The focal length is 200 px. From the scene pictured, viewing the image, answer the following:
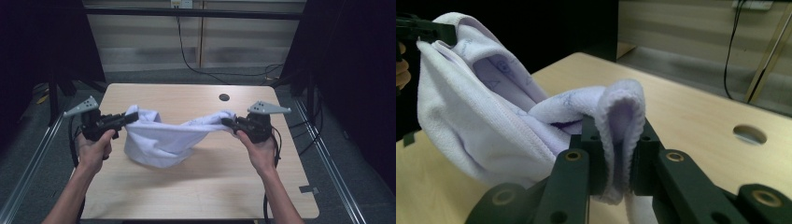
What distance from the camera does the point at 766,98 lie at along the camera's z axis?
1369 mm

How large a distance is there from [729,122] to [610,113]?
39.6 centimetres

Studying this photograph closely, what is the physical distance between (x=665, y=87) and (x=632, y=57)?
1579 millimetres

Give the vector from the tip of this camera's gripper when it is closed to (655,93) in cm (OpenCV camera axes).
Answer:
(13.7, -4.9, 37.0)

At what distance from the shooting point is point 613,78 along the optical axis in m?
0.556

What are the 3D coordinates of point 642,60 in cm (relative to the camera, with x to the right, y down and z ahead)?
(45.8, -48.8, 191.8)

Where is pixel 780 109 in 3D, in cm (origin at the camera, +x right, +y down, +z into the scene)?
(119.4, -1.9, 128.9)

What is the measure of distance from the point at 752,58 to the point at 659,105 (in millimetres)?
1157

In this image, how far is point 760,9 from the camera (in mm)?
1070

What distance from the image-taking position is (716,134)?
36.5cm

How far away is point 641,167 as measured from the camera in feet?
0.255

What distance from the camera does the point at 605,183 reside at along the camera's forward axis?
0.272ft

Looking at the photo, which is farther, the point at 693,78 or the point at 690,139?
the point at 693,78

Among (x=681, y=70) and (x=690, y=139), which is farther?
(x=681, y=70)

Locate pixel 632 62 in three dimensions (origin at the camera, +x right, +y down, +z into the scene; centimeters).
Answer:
(37.1, -47.2, 192.5)

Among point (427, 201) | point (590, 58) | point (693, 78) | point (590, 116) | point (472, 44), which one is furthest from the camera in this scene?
point (693, 78)

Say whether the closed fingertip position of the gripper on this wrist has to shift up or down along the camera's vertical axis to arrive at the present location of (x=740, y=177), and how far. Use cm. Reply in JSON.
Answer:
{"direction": "down", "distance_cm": 9.1}

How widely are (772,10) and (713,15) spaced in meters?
0.272

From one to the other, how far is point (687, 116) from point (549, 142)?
343mm

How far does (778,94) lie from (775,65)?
335 mm

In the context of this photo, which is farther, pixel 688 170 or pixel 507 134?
pixel 507 134

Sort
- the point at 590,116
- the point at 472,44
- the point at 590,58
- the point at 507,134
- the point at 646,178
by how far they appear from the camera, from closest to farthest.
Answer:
the point at 646,178, the point at 590,116, the point at 507,134, the point at 472,44, the point at 590,58

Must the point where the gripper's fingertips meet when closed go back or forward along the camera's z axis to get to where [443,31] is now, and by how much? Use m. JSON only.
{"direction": "forward", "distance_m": 0.116}

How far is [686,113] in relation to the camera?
1.369ft

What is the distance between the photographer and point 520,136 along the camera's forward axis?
14.1 cm

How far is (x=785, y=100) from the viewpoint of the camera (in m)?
1.336

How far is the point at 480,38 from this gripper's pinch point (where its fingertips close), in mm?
217
